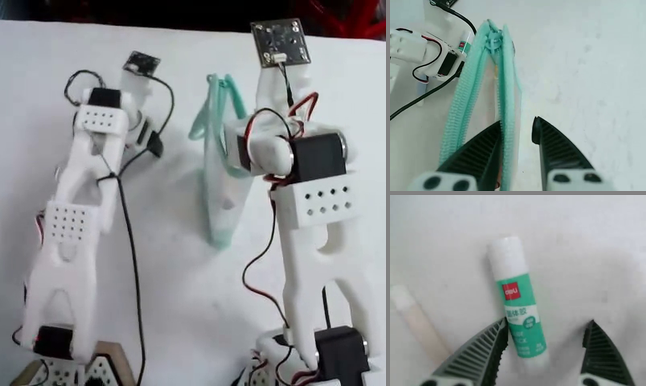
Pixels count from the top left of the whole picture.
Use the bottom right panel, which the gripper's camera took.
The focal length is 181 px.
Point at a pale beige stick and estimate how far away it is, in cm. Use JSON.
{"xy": [413, 322], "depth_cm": 14.6}
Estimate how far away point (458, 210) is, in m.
0.13
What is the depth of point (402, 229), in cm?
13.1
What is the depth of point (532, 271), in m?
0.14
